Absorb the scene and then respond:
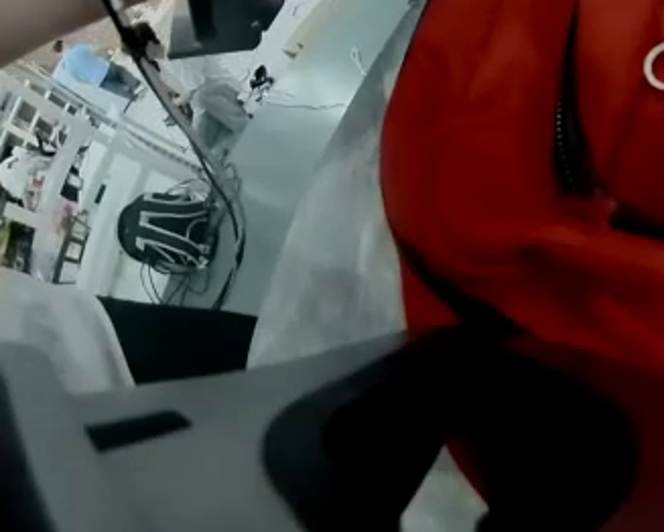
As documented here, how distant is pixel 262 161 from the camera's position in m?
1.466

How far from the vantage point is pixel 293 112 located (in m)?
1.458

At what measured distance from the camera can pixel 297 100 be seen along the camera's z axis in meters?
1.478

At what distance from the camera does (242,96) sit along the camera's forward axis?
86.72 inches

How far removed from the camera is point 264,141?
1.522 m

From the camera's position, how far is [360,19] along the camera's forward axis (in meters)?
1.399

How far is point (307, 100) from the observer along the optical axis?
55.84 inches

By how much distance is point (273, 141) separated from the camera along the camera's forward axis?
1.472 m

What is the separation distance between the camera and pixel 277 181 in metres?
1.347
